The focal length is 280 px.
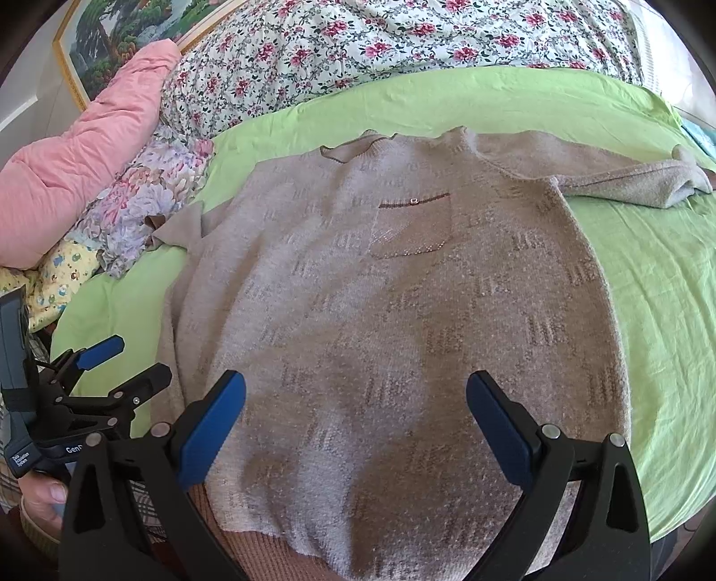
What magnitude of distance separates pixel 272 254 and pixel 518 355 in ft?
0.76

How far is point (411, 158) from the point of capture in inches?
12.58

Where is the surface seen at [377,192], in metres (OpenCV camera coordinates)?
(0.025, -0.117, 0.295)

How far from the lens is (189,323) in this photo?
0.24m

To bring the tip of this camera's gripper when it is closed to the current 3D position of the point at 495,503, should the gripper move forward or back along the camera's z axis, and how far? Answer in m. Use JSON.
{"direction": "back", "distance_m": 0.035}

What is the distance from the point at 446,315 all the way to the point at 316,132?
0.51 meters

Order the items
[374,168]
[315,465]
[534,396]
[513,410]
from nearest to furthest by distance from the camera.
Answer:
1. [513,410]
2. [534,396]
3. [315,465]
4. [374,168]

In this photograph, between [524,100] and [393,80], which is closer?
[524,100]

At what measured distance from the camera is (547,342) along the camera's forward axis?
134mm

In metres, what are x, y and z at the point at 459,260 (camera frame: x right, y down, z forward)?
(0.079, -0.027, 0.199)

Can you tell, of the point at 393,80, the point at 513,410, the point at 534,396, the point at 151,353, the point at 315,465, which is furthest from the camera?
the point at 393,80

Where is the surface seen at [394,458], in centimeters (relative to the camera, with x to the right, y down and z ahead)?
(2.2, 9.3, 13.8)

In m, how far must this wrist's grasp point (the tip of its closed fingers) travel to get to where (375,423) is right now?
0.05

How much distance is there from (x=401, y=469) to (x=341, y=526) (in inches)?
1.99

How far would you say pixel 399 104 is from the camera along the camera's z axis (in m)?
0.44

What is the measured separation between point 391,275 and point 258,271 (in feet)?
0.41

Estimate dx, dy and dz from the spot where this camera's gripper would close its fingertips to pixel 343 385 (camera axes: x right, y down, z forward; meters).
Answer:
(-0.009, 0.022, 0.045)

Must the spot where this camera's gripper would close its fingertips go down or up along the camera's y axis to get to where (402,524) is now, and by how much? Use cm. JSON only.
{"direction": "down", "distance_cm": 8.5}

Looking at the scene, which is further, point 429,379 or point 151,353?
point 151,353

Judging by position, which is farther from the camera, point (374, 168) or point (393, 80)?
point (393, 80)

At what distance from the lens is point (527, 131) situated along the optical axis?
26.3cm

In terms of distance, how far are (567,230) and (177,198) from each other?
2.436 ft

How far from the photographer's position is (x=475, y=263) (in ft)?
0.63

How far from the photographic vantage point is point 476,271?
18.7 centimetres

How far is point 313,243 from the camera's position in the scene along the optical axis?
0.882ft

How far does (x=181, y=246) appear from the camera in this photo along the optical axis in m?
0.39

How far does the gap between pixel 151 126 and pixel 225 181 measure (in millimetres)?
350
